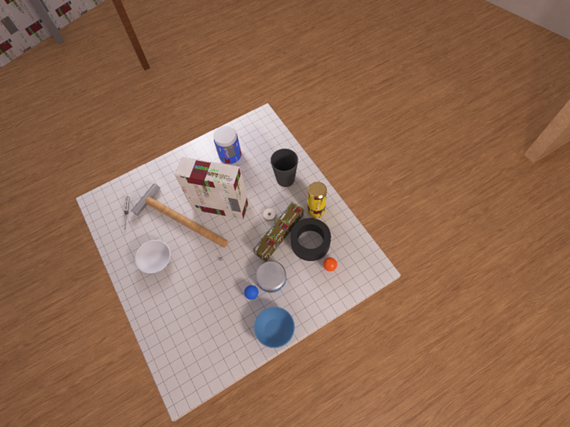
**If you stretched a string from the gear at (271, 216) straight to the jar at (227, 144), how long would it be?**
Roughly 0.25 metres in a straight line.

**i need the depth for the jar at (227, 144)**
Depth: 1.26 metres.

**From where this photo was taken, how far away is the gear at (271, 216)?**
Around 1.25 metres.

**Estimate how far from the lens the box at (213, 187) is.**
It's about 1.11 metres away.

